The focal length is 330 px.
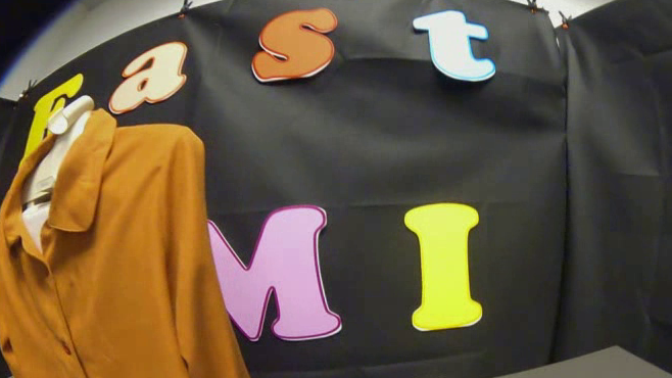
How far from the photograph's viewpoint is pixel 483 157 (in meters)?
0.742

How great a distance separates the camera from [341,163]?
2.371 feet

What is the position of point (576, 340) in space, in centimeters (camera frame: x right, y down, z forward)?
(63.5, 44.9, 63.4)

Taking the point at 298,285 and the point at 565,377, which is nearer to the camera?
the point at 565,377

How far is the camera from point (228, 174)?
0.706m

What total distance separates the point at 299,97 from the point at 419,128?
0.282 meters

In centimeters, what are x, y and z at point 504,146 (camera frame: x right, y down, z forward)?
(39.8, -13.7, 74.9)

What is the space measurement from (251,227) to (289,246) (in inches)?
3.72

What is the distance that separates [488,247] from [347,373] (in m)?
0.481

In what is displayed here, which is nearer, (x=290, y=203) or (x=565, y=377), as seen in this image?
(x=565, y=377)

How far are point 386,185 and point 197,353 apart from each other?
55.3cm

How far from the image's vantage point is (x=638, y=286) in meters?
0.503

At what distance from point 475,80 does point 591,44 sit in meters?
0.455

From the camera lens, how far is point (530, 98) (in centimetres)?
76.7

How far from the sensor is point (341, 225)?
0.704m

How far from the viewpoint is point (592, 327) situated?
60.5 centimetres

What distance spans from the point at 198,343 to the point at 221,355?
3.2 cm

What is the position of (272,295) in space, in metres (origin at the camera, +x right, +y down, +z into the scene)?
(-0.145, 0.246, 0.673)

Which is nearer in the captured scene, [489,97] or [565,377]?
[565,377]

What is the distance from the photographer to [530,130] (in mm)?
762

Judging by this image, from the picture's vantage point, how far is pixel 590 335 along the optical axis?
1.978 ft
